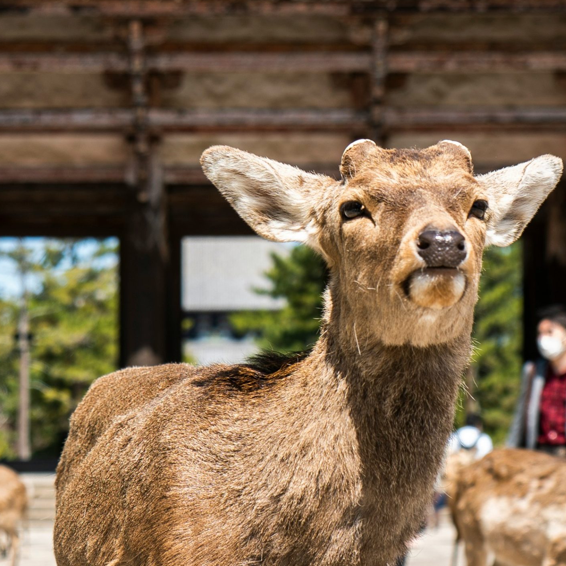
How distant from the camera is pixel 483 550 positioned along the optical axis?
732 centimetres

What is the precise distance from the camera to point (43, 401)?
41764 mm

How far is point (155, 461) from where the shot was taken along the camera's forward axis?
10.5ft

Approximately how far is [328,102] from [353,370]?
49.4 ft

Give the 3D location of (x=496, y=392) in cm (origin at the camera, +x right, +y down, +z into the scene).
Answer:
(732, 378, 4362)

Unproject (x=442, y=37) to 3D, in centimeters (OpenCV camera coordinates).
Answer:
(219, -336, 1749)

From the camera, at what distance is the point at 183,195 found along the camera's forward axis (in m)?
19.9

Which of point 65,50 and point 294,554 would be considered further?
point 65,50

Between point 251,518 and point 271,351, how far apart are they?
28.7 inches

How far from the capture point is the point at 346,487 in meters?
2.83

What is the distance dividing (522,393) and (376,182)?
6.16 m

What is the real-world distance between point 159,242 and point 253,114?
2.16 metres

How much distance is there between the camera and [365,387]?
2.90m

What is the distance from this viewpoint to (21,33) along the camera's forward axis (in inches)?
688

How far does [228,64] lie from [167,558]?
48.1 ft

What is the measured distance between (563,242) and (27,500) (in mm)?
8679

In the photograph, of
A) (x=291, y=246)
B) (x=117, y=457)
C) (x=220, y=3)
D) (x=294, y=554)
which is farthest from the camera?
(x=291, y=246)

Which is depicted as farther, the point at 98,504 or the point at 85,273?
the point at 85,273

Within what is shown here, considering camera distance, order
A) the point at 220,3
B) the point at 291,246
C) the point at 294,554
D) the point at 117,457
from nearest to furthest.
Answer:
the point at 294,554 < the point at 117,457 < the point at 220,3 < the point at 291,246

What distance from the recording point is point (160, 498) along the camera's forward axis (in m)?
3.09

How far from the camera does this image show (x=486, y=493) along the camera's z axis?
724 cm

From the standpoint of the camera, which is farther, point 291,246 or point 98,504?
point 291,246

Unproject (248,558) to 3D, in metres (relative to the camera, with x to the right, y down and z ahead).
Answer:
(-0.08, 0.62, 2.88)
